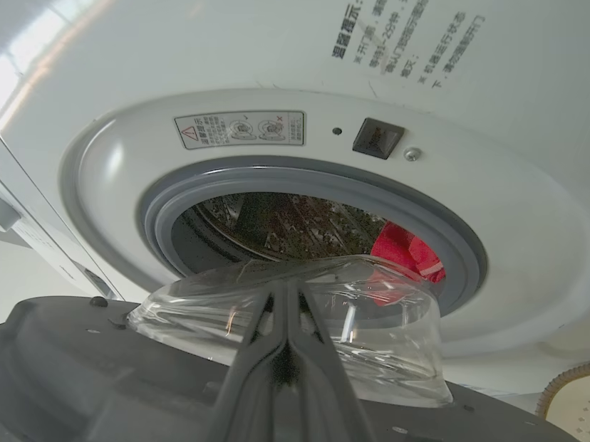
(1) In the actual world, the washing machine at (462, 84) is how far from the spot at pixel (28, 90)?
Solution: Estimated: 21.8 centimeters.
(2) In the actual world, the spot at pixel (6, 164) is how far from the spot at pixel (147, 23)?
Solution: Estimated: 20.4 centimeters.
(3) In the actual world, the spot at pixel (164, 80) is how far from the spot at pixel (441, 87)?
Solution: Estimated: 12.2 centimeters.
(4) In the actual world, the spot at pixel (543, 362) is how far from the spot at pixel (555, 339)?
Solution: Estimated: 7.9 centimeters.
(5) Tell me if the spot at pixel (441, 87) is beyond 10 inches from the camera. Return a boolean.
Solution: false
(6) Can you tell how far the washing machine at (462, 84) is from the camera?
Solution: It's about 14.4 centimeters away.
